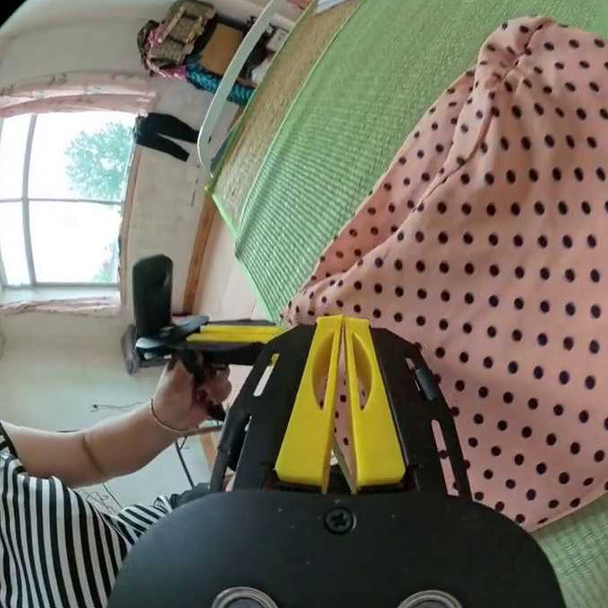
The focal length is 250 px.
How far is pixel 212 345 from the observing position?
21.8 cm

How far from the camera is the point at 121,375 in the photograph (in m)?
2.667

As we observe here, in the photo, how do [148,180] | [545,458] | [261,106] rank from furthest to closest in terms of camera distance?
[148,180]
[261,106]
[545,458]

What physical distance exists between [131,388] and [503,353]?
3464 millimetres

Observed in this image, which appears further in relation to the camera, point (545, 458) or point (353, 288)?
point (353, 288)

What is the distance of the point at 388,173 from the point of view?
0.173 m

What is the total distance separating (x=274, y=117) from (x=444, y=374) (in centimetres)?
49.8

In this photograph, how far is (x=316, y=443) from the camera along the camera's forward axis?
64mm

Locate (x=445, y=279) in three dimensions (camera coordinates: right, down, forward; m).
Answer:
(0.085, -0.016, 0.138)

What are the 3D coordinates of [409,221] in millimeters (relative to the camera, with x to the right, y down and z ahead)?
(65, -53, 147)

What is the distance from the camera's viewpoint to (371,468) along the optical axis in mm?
56

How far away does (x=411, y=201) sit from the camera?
16.0 cm

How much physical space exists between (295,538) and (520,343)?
0.141m

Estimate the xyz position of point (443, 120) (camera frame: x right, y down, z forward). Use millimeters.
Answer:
(88, -127, 131)

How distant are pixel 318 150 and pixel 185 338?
25.6 cm

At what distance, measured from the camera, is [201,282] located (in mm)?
2804

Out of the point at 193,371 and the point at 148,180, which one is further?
the point at 148,180

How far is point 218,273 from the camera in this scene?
2357 millimetres

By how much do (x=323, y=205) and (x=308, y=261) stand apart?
2.41 inches

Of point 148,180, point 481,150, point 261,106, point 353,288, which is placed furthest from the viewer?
point 148,180

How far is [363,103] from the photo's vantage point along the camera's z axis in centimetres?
22.6

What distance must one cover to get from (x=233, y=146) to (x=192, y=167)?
1995 millimetres

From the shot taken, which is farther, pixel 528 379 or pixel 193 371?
pixel 193 371
